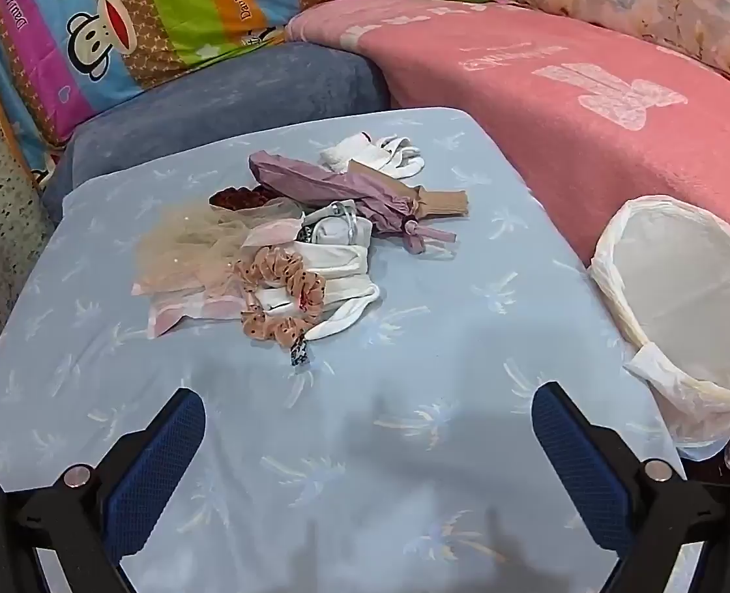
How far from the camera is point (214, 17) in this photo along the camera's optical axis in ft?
2.706

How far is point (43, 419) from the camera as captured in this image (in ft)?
0.906

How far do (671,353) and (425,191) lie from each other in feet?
1.352

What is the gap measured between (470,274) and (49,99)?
3.446ft

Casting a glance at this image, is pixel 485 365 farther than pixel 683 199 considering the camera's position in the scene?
No

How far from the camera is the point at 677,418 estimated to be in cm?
23.5

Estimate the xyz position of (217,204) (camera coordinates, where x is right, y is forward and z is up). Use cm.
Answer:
(-14.9, 37.9, 9.2)

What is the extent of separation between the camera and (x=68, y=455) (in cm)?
25.4

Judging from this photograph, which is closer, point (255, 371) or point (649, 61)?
point (255, 371)

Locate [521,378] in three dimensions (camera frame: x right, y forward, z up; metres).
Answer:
(0.113, 0.270, -0.060)

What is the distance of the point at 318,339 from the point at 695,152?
1.740 ft

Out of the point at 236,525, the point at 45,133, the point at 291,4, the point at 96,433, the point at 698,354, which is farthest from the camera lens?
the point at 291,4

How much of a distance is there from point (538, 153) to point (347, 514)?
0.529 metres

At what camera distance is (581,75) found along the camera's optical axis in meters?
0.530

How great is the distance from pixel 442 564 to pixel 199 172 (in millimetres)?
540

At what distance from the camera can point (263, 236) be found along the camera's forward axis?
0.302 metres

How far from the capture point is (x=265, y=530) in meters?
0.219

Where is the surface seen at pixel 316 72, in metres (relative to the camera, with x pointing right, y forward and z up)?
(-0.110, 0.786, 0.496)

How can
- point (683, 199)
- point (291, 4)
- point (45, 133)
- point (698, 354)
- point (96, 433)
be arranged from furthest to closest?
point (291, 4) → point (45, 133) → point (698, 354) → point (683, 199) → point (96, 433)

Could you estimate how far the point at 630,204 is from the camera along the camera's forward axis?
349 millimetres

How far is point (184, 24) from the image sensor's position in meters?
0.789

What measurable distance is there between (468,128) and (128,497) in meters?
0.562

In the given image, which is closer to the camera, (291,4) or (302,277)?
(302,277)
